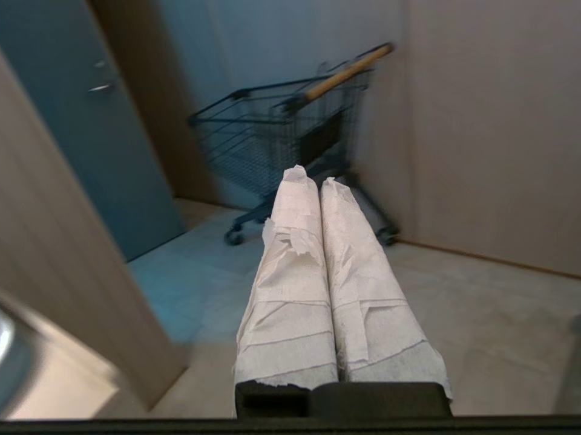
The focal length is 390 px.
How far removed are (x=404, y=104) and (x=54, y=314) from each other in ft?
4.327

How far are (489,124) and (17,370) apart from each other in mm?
1395

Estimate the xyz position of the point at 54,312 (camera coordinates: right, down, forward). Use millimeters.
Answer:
(-672, 269, 1103)

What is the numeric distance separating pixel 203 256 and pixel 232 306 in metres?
0.416

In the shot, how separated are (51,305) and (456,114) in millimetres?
1400

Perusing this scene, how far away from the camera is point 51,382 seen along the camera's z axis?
53.5 cm

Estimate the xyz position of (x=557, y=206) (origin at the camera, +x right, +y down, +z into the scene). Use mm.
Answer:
(908, -38, 1354)

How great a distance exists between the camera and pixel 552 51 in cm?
110.1

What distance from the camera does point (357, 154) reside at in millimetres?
1680

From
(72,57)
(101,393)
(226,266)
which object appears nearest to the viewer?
(101,393)

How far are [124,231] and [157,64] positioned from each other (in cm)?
87.5

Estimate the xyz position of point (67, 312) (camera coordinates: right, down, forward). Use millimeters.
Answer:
(-652, 279, 1137)

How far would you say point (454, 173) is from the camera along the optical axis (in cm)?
149.1

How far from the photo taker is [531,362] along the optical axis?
1.273 metres

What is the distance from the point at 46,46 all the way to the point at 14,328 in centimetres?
139.9

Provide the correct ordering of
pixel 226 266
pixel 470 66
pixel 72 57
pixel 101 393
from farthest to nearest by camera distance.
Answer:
pixel 226 266 → pixel 72 57 → pixel 470 66 → pixel 101 393

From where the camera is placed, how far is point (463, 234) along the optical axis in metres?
1.636

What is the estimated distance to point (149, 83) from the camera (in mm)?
2108

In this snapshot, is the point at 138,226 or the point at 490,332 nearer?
the point at 490,332

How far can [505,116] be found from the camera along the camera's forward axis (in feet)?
4.178

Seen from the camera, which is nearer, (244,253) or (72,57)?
(72,57)

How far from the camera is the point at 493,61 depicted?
1.196 meters

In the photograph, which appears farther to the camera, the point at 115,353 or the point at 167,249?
the point at 167,249
